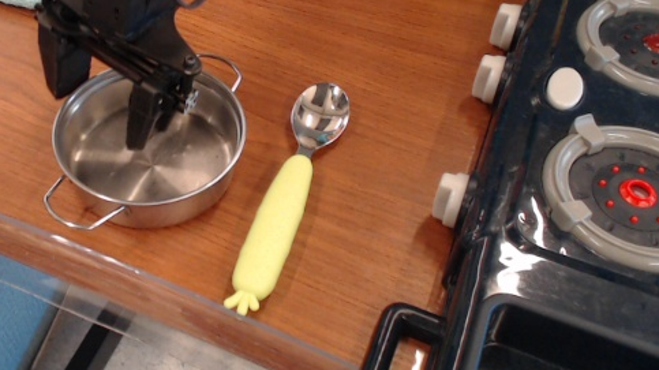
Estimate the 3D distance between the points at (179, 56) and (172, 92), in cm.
1.8
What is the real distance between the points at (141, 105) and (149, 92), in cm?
1.2
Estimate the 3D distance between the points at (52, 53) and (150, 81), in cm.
6.0
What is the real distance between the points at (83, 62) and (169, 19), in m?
0.07
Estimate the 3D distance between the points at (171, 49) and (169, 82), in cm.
1.6
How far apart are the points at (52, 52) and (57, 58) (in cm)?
0.6
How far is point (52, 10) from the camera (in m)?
0.42
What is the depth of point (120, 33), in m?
0.39
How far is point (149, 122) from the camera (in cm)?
40.6
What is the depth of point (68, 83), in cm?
45.4
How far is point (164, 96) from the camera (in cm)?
39.1
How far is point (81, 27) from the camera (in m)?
0.42
